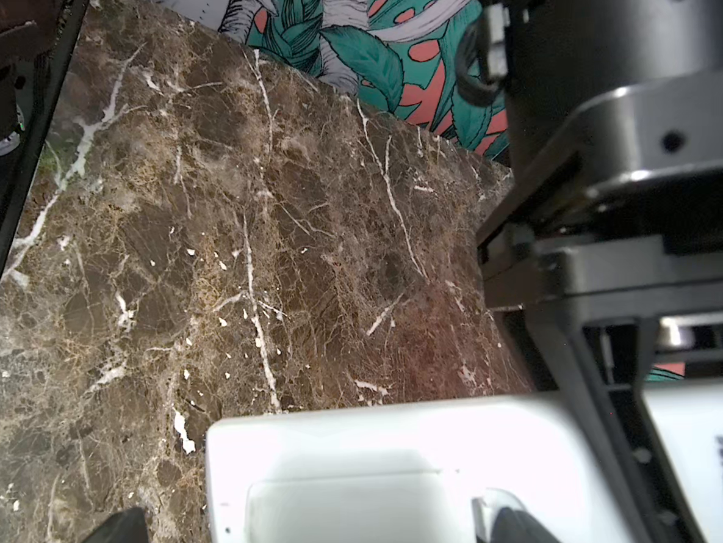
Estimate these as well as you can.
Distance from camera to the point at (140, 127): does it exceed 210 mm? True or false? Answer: true
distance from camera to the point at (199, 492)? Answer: 28.0 cm
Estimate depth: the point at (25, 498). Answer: 22.3 cm
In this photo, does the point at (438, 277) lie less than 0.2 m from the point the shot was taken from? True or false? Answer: false
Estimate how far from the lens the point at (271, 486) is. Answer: 10.2 cm
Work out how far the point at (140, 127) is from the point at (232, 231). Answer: 13.5 cm
